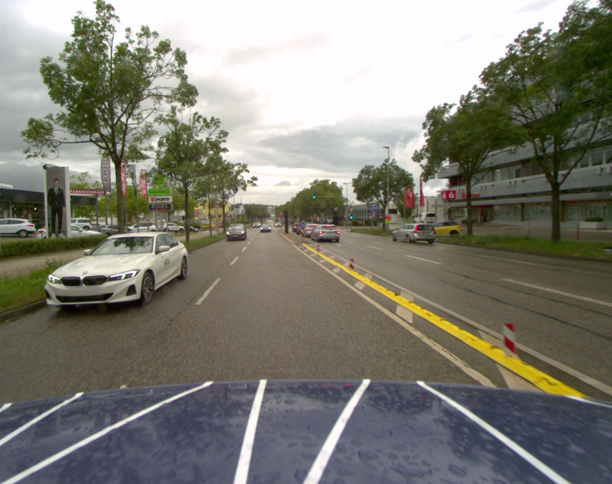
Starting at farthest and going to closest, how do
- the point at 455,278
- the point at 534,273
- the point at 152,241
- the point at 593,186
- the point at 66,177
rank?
the point at 593,186, the point at 66,177, the point at 534,273, the point at 455,278, the point at 152,241

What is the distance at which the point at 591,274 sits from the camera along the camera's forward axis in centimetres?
1141

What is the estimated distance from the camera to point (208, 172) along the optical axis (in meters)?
21.3

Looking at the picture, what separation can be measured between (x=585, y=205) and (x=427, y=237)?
70.6 feet

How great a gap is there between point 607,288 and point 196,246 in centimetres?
1895

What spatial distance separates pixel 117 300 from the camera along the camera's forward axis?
16.6 feet

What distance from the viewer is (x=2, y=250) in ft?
37.8

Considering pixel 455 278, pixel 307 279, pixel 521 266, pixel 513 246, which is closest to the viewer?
pixel 307 279

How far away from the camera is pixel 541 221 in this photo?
126 feet

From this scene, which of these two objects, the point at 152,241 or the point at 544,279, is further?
the point at 544,279

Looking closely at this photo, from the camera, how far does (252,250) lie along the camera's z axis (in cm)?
1857

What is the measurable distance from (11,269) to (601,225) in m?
39.8

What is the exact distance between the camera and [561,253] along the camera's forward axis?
1608 cm

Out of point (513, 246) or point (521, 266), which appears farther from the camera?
point (513, 246)

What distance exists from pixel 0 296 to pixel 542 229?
4275cm

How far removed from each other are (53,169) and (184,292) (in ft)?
54.6

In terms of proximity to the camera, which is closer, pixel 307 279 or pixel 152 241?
pixel 152 241

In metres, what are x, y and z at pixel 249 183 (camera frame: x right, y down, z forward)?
(-7.88, -7.83, 40.05)

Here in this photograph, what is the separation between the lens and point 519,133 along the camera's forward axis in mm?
19169

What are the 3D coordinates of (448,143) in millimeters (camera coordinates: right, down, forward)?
(9330, -6690, 22013)

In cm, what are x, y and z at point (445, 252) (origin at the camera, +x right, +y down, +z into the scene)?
(745, 56, 1824)

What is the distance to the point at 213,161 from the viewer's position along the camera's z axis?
18.9 meters

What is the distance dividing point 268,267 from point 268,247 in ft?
27.7
